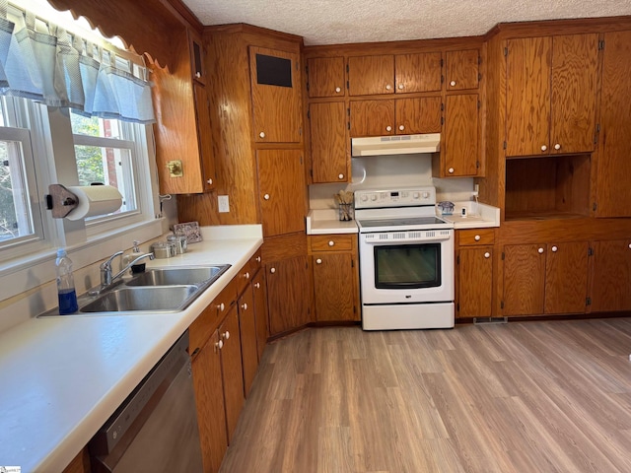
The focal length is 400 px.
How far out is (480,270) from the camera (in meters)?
3.38

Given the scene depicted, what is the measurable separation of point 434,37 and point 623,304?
108 inches

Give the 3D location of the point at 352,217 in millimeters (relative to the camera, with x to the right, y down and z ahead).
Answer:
(354, -184, 3854)

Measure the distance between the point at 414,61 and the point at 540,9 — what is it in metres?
0.95

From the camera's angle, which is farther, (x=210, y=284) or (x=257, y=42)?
(x=257, y=42)

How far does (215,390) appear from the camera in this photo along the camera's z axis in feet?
5.83

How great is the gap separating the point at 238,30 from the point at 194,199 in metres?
1.23

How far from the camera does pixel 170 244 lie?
248 cm

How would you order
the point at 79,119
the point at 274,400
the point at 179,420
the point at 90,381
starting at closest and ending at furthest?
the point at 90,381 → the point at 179,420 → the point at 79,119 → the point at 274,400

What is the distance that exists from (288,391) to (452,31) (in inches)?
117

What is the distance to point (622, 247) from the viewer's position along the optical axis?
3.31 metres

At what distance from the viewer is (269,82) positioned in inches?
117

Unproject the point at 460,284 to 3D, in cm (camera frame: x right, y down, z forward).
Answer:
(123, 40, 339)

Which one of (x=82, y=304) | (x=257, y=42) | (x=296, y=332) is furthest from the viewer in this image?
(x=296, y=332)

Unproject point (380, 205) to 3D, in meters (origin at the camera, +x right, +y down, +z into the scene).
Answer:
(0.60, -0.29, 3.76)

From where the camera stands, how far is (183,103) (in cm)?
257

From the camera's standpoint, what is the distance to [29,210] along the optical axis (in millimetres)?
1637

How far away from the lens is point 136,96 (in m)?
2.26

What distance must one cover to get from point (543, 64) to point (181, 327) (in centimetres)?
328

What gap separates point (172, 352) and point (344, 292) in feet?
7.35

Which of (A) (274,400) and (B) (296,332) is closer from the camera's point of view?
(A) (274,400)

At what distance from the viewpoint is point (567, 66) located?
3135mm

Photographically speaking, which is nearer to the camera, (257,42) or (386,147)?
(257,42)
